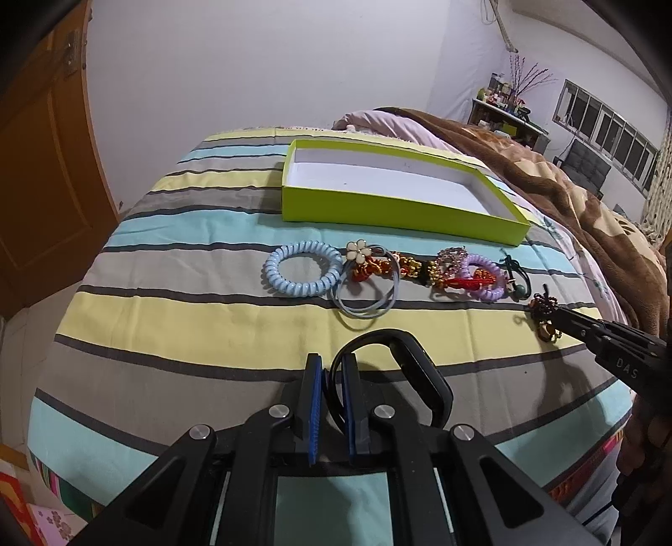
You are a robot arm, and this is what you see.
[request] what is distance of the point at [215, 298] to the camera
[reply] The point at [215, 298] lies at roughly 162 mm from the camera.
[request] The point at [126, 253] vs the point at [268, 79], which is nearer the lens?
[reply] In the comparison between the point at [126, 253] and the point at [268, 79], the closer to the camera is the point at [126, 253].
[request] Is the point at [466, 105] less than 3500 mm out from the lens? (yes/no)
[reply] yes
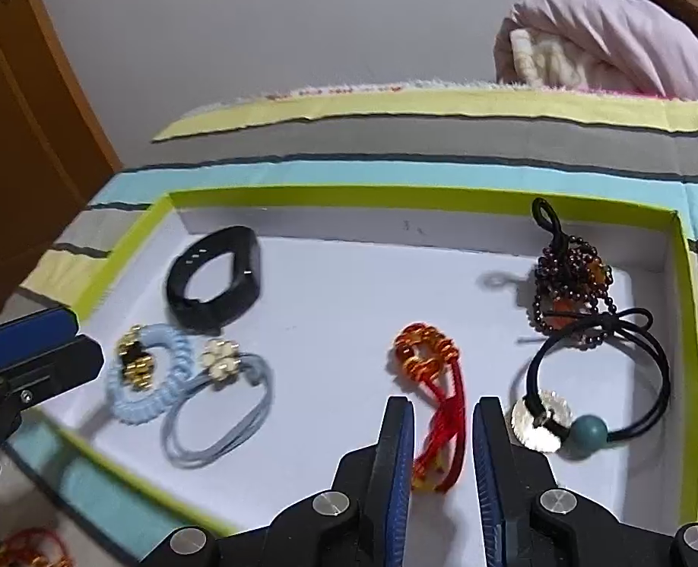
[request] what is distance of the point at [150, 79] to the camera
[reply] The point at [150, 79] lies at roughly 1169 mm from the camera.
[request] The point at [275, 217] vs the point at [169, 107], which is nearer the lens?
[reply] In the comparison between the point at [275, 217] and the point at [169, 107], the closer to the camera is the point at [275, 217].
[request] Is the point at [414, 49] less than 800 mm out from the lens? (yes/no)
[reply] no
